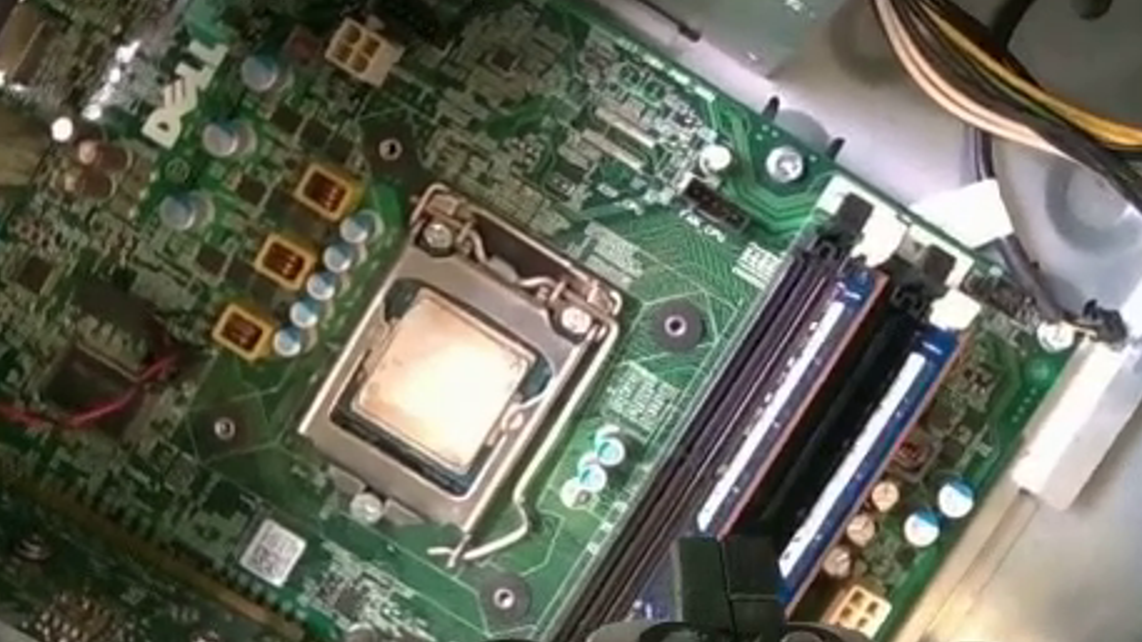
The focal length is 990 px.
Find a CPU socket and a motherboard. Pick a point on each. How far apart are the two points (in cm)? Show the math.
CPU socket: at (458, 380), depth ~ 22.0 cm
Motherboard: at (393, 306), depth ~ 22.0 cm
Gap in the image plane ~ 2.2 cm
Depth gap = 22.0 - 22.0 = 0.0 cm
Total distance = sqrt(gap in the image plane**2 + depth gap**2) = sqrt(2.2**2 + 0.0**2) = 2.2 cm
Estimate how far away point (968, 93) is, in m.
0.216
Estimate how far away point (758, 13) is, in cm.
17.4
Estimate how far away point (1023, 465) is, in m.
0.235
